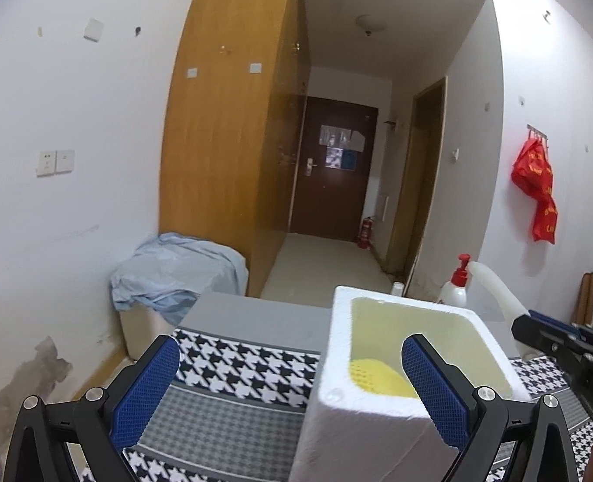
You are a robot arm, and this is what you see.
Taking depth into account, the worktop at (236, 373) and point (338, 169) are 3.7 m apart.
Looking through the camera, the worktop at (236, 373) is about 0.3 m away.
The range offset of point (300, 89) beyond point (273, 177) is 0.9 m.
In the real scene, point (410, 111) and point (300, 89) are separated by 1.3 m, point to point.
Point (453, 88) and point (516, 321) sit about 2.2 m from each other.
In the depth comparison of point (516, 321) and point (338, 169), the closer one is point (516, 321).
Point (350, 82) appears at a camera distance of 3.4 m.
